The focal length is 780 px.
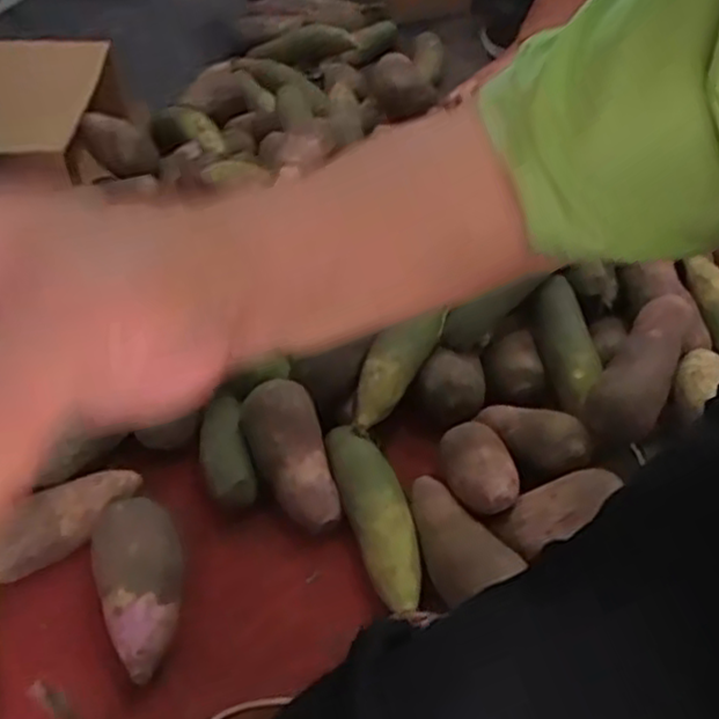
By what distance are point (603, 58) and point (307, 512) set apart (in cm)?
57.7

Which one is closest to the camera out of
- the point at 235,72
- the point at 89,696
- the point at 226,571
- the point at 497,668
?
the point at 497,668

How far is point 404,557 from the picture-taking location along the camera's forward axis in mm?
729

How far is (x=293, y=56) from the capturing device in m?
1.49

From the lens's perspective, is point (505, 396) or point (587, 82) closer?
point (587, 82)

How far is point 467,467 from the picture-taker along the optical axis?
2.461 ft

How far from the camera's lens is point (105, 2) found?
1.75 m

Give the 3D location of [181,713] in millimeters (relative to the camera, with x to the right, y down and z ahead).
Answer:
(-158, 313, 694)

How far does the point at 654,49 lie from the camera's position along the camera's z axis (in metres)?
0.26

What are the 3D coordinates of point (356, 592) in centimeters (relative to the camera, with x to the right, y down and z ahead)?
(-0.3, 23.7, 79.9)

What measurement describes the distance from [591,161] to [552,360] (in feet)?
1.95

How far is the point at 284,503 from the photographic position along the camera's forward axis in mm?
775

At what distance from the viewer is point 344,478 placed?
792mm

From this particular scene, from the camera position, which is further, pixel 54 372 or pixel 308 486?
pixel 308 486

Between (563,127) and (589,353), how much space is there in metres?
0.58

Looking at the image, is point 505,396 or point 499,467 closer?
point 499,467

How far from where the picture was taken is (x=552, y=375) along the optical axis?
870 mm

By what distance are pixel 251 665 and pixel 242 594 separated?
0.07 meters

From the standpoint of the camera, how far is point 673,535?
0.35 metres

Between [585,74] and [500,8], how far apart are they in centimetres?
141.4

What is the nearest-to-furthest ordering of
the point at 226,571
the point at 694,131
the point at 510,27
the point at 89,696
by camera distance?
the point at 694,131 < the point at 89,696 < the point at 226,571 < the point at 510,27

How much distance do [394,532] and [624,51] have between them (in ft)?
1.79

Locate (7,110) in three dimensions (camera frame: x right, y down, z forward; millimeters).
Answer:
(-551, -390, 1229)
